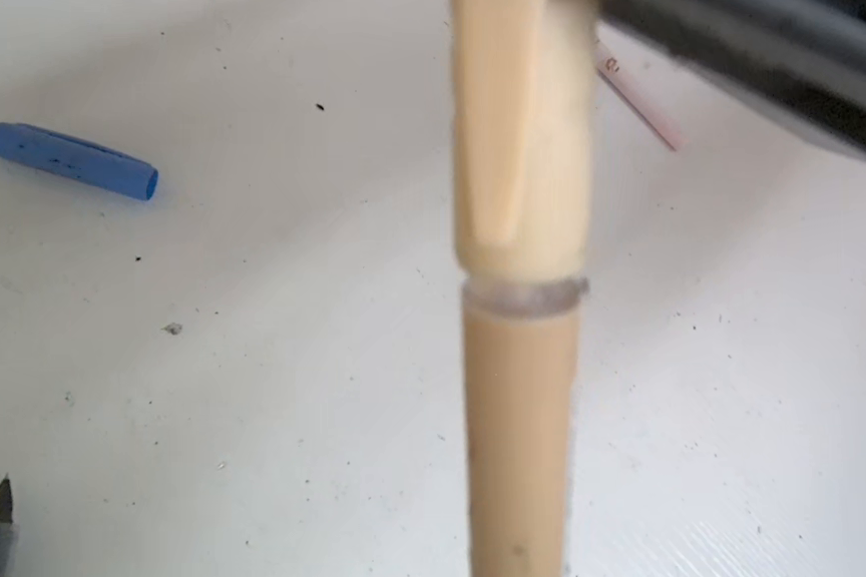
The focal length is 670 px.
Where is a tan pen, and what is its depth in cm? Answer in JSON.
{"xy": [523, 9], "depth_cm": 4.8}
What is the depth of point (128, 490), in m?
0.222
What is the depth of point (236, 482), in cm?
23.4
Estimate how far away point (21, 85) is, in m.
0.273
